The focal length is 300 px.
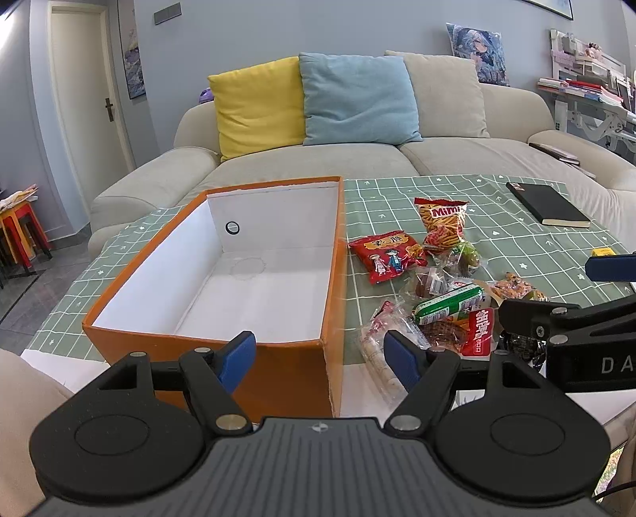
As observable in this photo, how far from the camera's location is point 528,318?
0.117 m

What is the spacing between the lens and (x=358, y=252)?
42.0 cm

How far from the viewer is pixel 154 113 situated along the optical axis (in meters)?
1.350

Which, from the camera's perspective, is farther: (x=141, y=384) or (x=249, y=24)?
(x=249, y=24)

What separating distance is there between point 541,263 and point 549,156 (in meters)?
0.804

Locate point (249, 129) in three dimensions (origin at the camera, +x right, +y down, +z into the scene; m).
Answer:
(-0.286, -0.556, 1.098)

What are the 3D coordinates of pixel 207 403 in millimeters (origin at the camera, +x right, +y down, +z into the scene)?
(-29, 35, 66)

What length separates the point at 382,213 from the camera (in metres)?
0.560

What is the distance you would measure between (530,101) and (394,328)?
5.231 ft

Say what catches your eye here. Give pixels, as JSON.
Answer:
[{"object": "orange box", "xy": [254, 370]}]

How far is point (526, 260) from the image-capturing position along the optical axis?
38.1 centimetres

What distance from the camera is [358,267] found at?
0.419 metres

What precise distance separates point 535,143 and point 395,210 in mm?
1042

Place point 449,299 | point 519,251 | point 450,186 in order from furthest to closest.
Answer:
point 450,186
point 519,251
point 449,299

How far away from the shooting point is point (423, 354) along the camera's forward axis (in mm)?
102

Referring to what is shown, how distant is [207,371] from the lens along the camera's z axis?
0.083 metres

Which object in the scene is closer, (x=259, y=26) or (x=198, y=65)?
(x=259, y=26)

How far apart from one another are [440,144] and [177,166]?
96.1 centimetres
